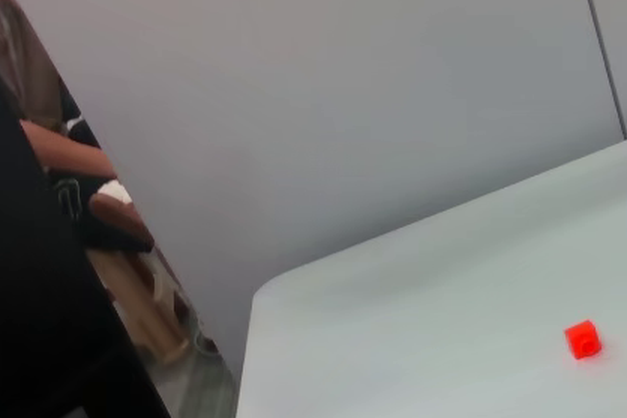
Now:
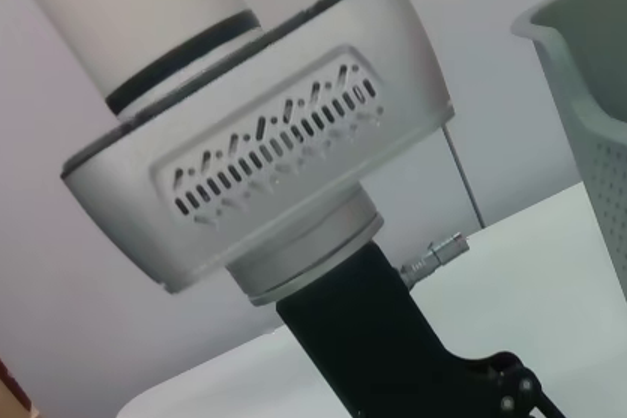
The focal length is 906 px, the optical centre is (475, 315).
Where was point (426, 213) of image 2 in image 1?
[569, 121]
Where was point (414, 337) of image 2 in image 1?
moved
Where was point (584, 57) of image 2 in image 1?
out of view
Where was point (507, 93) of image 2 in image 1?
out of view
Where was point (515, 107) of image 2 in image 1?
out of view
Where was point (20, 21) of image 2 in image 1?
out of view
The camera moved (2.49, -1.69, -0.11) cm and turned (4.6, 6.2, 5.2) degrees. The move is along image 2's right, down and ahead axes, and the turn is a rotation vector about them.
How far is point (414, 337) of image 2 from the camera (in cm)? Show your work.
Same point in image 1: it moved, so can't triangulate
Estimated depth ≈ 32.4 cm
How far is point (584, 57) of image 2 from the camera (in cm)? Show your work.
Same point in image 1: out of view, so can't triangulate
Estimated depth ≈ 45.8 cm
